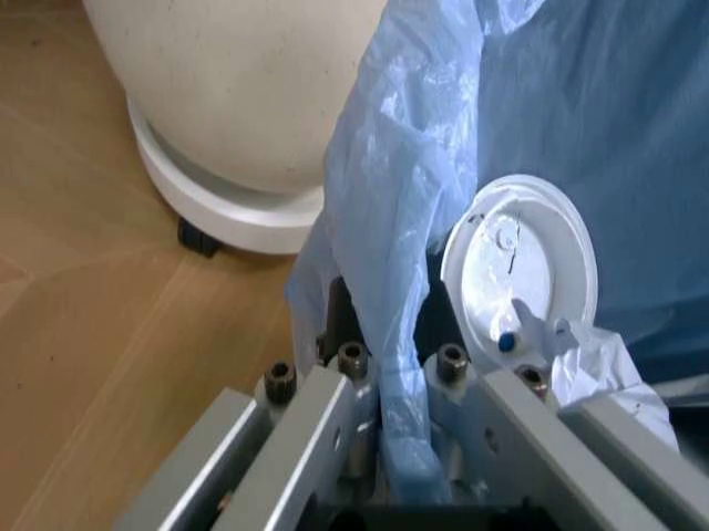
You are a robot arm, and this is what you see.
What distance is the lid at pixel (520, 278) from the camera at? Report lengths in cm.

19.9

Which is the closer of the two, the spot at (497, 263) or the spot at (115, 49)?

spot at (497, 263)

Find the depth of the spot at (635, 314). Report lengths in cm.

19.5

